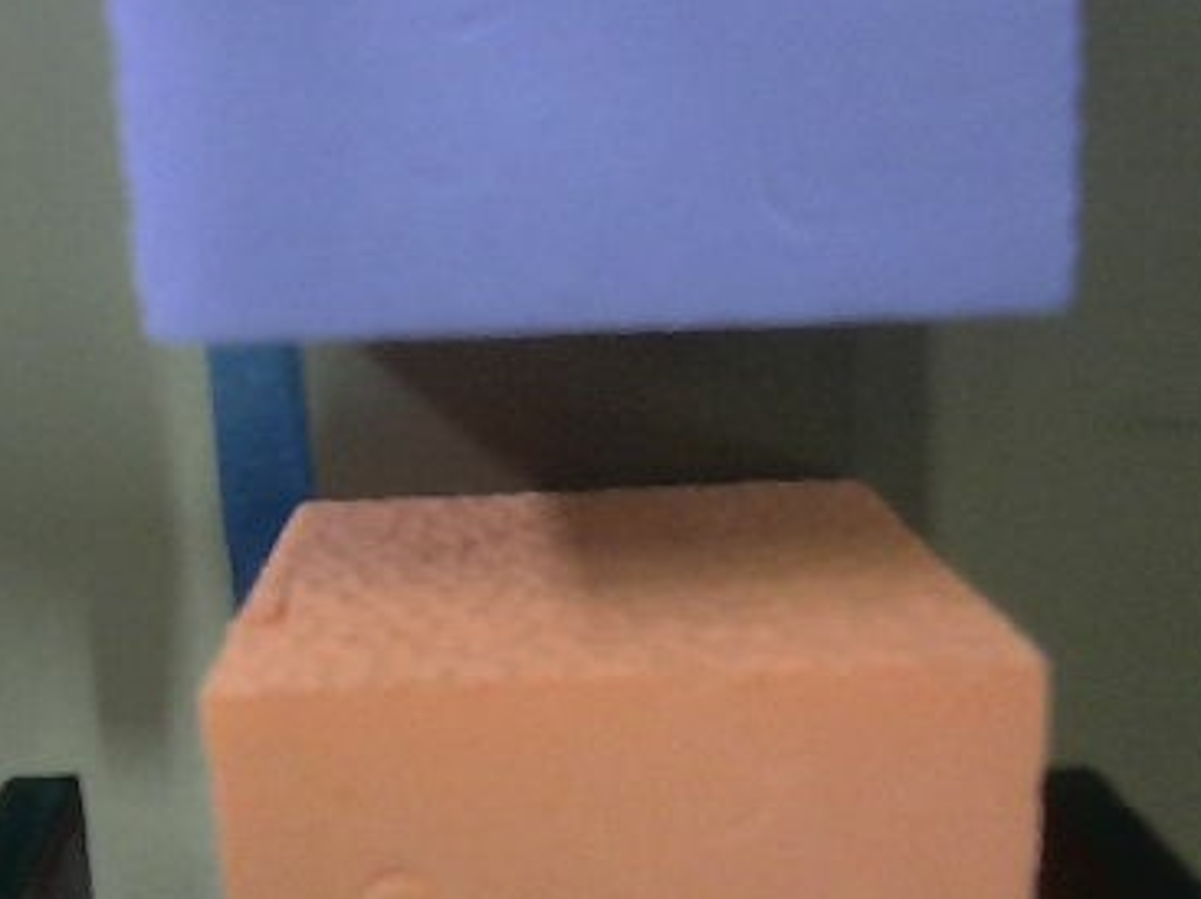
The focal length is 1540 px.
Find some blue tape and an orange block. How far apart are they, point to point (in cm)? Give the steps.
Blue tape: pixel (260, 398), depth ≈ 16.3 cm
Orange block: pixel (625, 798), depth ≈ 10.8 cm
Gap in the image plane ≈ 4.4 cm
Depth gap = 16.3 - 10.8 = 5.5 cm
Straight-line distance = √(gap in the image plane² + depth gap²) = √(4.4² + 5.5²) = 7.0 cm
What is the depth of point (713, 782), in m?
0.108
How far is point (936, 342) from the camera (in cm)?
15.9
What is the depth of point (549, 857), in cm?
10.9
